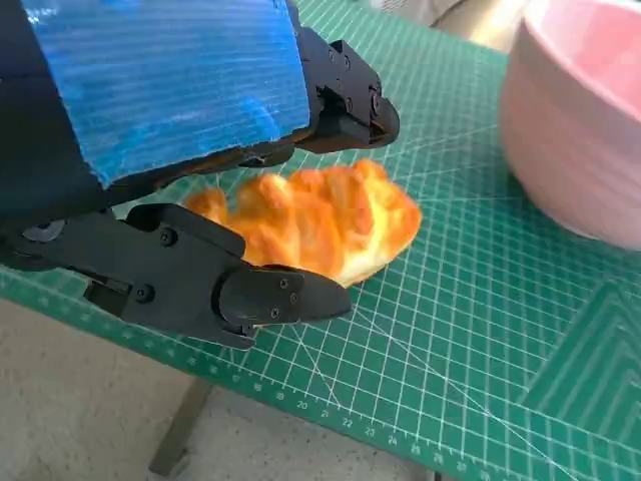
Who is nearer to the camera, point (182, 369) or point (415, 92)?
Point (182, 369)
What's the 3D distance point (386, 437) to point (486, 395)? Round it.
5 cm
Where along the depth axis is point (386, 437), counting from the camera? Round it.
15 cm
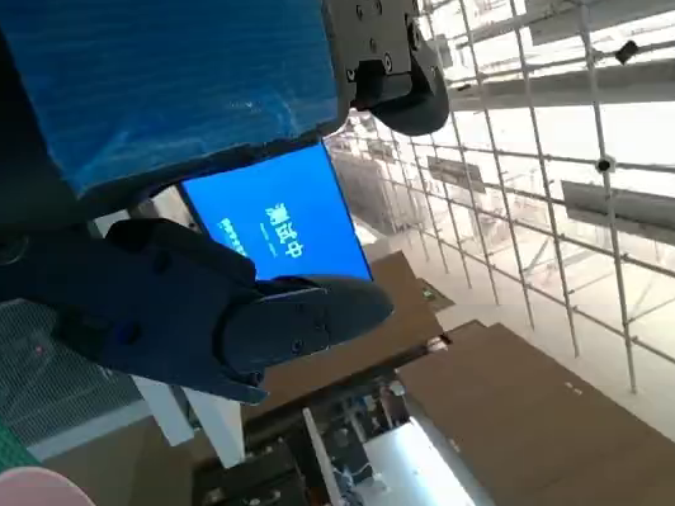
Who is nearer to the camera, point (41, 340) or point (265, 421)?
Point (41, 340)
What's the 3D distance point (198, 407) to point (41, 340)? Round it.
47 cm
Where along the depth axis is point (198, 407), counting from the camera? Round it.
113 cm
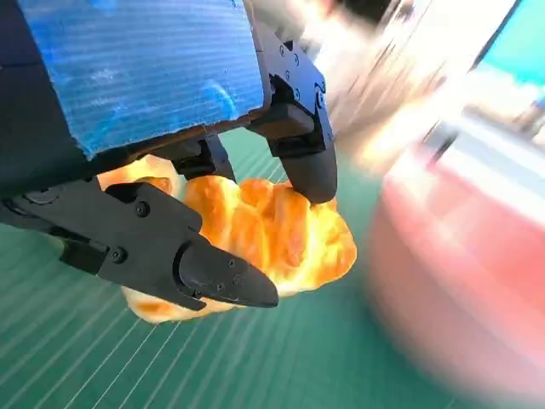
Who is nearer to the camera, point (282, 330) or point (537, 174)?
Point (282, 330)
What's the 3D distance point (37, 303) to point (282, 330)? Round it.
14 cm
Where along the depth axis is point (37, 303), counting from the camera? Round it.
17 cm
